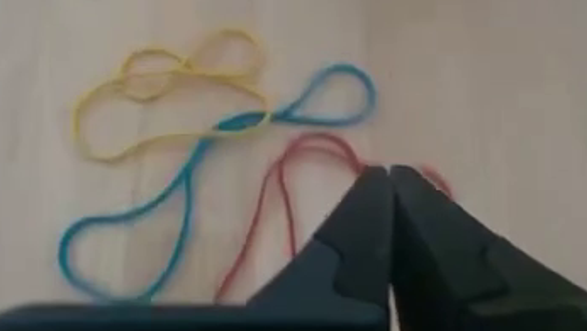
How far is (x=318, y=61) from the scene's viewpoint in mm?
243

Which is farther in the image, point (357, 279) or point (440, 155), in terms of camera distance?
point (440, 155)

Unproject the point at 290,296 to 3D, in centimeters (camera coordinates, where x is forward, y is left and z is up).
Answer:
(6.2, 0.0, -1.4)

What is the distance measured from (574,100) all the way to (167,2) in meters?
0.193

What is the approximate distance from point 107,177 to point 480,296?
0.186 m

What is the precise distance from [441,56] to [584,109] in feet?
0.229

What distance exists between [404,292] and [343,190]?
5.50 inches

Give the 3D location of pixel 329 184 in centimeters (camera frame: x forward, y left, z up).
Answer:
(22.6, -1.5, -0.7)

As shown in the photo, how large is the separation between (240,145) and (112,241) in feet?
0.200

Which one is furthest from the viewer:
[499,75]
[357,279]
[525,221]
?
[499,75]

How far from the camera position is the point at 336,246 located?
0.074 m

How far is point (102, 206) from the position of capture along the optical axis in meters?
0.218

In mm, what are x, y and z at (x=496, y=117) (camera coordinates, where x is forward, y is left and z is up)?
(240, -91, 21)

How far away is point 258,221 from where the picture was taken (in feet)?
0.720

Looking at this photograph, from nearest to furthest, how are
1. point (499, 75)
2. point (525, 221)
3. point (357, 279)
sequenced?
1. point (357, 279)
2. point (525, 221)
3. point (499, 75)

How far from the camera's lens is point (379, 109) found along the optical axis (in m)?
0.238

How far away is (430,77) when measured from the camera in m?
0.244

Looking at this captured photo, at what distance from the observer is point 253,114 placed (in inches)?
9.18

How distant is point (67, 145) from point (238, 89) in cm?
7.2

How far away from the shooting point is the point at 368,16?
25.3 cm

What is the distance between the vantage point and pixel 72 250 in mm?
212

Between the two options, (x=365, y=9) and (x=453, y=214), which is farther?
(x=365, y=9)
